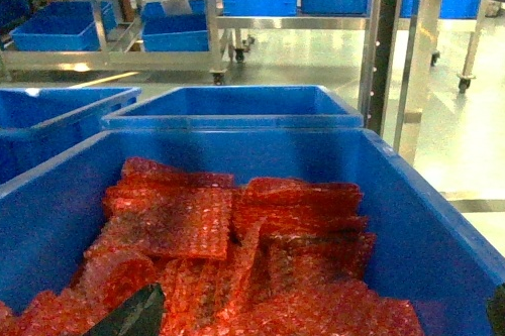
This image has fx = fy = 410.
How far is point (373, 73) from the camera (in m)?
0.766
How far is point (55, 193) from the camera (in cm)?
37.1
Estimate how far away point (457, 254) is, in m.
0.241
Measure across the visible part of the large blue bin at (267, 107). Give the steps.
Physical span ≈ 35.1 cm
Opposite edges: (126, 107), (351, 107)
Span in the image = 351 − 126 = 225 px
